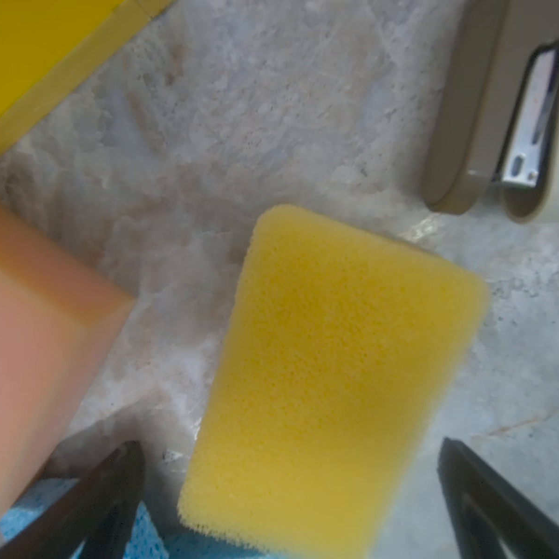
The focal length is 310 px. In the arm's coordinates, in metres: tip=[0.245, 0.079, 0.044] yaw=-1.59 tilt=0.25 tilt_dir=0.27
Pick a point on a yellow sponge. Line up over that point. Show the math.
Yellow sponge: pixel (357, 317)
Spot straight below the gripper: (289, 443)
Offset right in the picture ≈ 0.019 m
Offset up in the picture ≈ 0.040 m
Picture right, in the arm's axes = (cos(yaw), sin(yaw)) = (cos(-1.59), sin(-1.59)) = (-0.019, -1.000)
Picture up, in the arm's axes = (-sin(yaw), cos(yaw)) = (1.000, -0.019)
Move = offset right × picture right + offset up × picture up = 0.019 × (-0.019, -1.000) + 0.040 × (1.000, -0.019) = (0.040, -0.020) m
New position = tip + move = (0.245, 0.079) + (0.040, -0.020) = (0.285, 0.059) m
Distance to move = √(0.040² + (-0.020)²) = 0.045 m
Lined up before moving (within 0.02 m)? 0.045 ≥ 0.02, so no
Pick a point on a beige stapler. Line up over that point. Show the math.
Beige stapler: pixel (543, 57)
Spot straight below the gripper: (289, 443)
Offset right in the picture ≈ 0.063 m
Offset up in the picture ≈ 0.102 m
Picture right, in the arm's axes = (cos(yaw), sin(yaw)) = (cos(-1.59), sin(-1.59)) = (-0.019, -1.000)
Picture up, in the arm's axes = (-sin(yaw), cos(yaw)) = (1.000, -0.019)
Move = offset right × picture right + offset up × picture up = 0.063 × (-0.019, -1.000) + 0.102 × (1.000, -0.019) = (0.101, -0.065) m
New position = tip + move = (0.245, 0.079) + (0.101, -0.065) = (0.346, 0.014) m
Distance to move = √(0.101² + (-0.065)²) = 0.120 m
Lined up before moving (within 0.02 m)? 0.120 ≥ 0.02, so no
